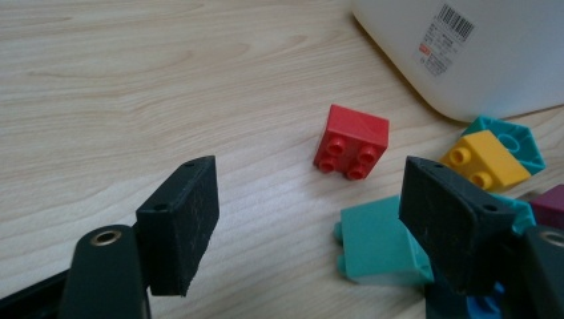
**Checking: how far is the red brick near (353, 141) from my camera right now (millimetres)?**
Roughly 143 millimetres from the viewpoint.

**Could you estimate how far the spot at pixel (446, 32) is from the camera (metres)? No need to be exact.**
About 0.17 metres from the camera.

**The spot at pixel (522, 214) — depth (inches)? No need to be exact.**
That's 6 inches.

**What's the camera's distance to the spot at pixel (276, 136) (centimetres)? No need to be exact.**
I'd estimate 18 centimetres.

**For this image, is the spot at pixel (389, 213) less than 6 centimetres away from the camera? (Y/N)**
N

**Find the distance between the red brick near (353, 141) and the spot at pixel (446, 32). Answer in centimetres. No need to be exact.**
Best guess: 9 centimetres.

